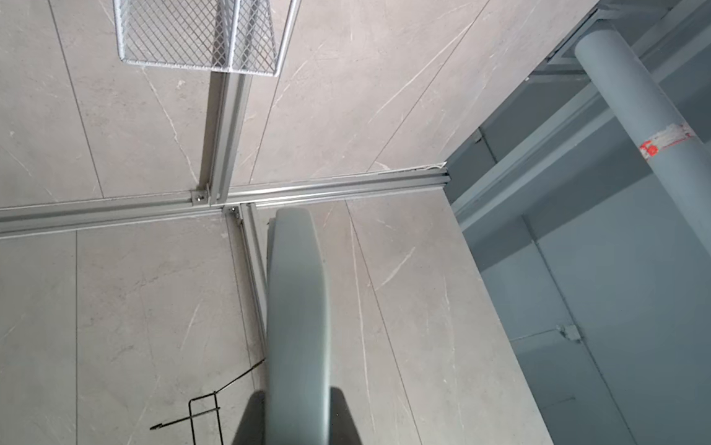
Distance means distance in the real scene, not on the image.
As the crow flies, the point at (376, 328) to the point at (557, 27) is 0.542 m.
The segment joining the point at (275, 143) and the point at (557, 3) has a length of 0.448 m.
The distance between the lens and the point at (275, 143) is 0.673 m.
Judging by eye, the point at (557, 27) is 0.652 m from the camera.
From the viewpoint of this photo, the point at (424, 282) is 0.867 m away.
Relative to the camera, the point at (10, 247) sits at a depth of 0.598 m.
